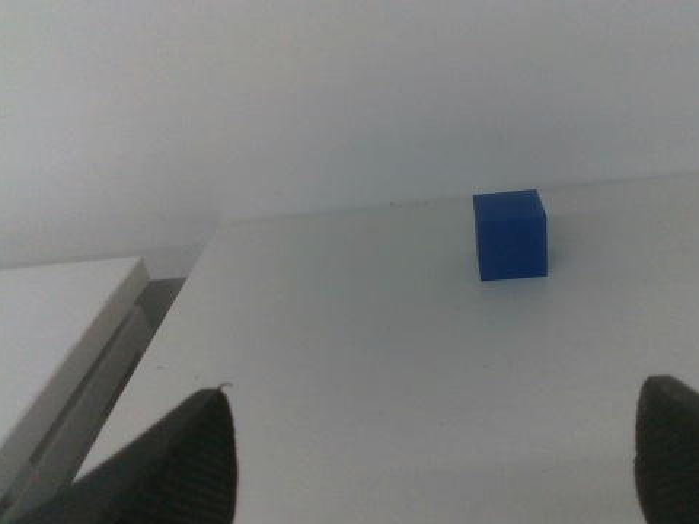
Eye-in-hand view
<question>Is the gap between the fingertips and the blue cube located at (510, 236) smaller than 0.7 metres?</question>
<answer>Yes.</answer>
